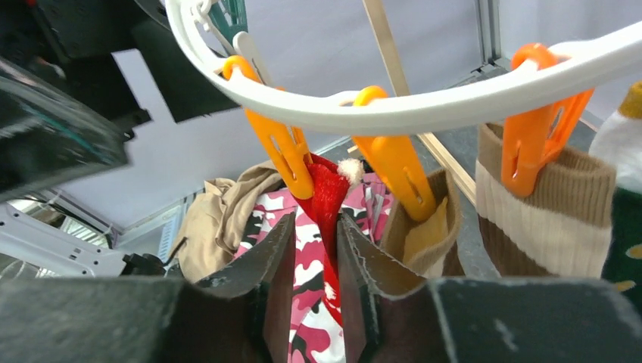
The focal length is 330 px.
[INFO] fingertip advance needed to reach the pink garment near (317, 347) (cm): 1.7
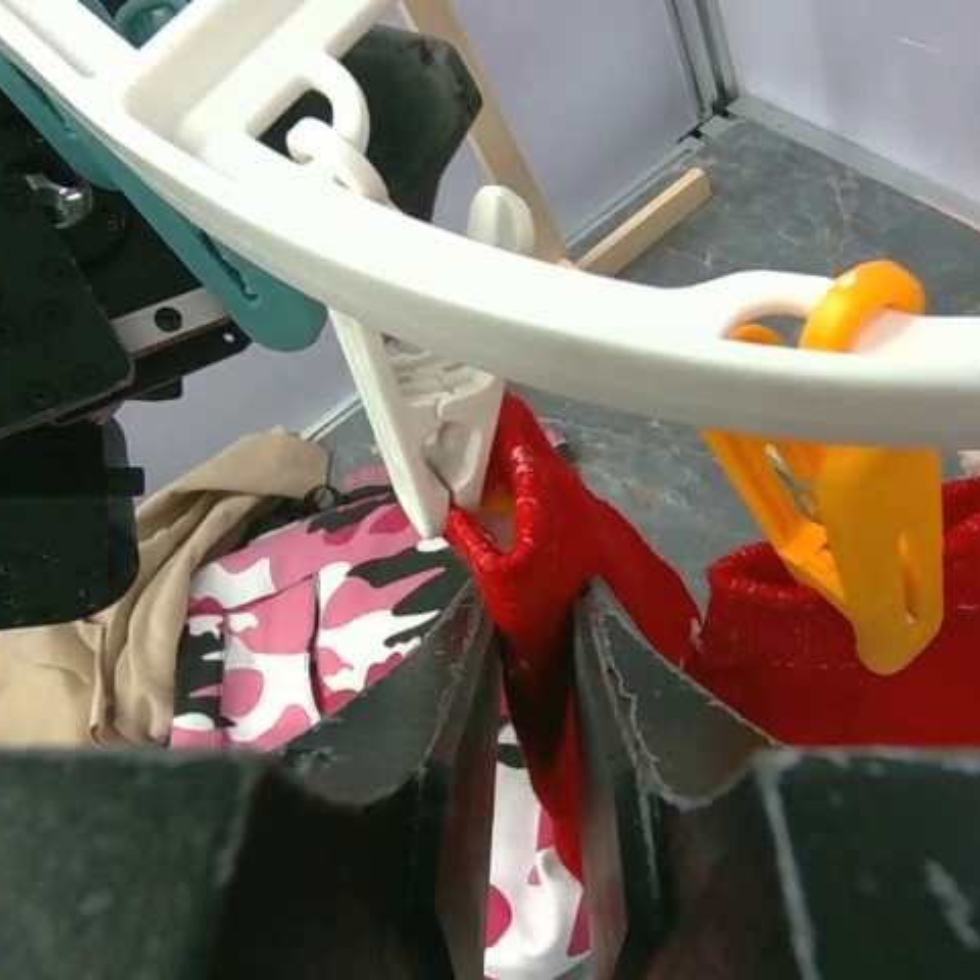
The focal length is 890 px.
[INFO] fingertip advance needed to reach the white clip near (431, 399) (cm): 1.0
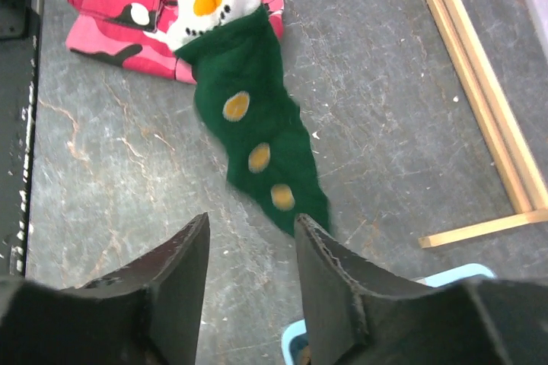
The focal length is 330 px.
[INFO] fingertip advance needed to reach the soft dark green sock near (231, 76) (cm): 8.0
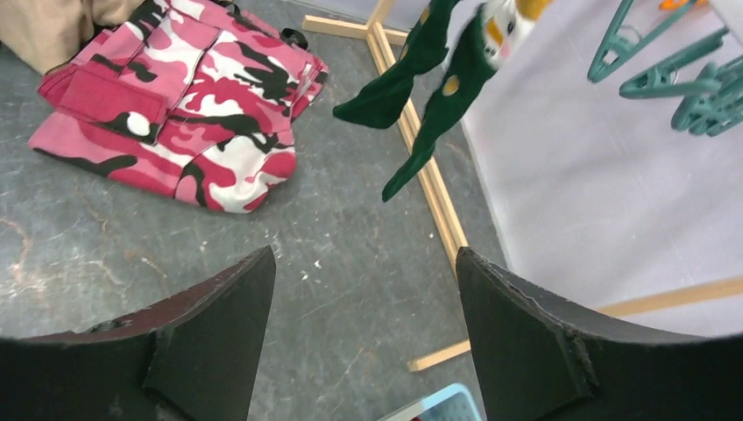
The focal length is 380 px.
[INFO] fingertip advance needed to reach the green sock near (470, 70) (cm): 16.2
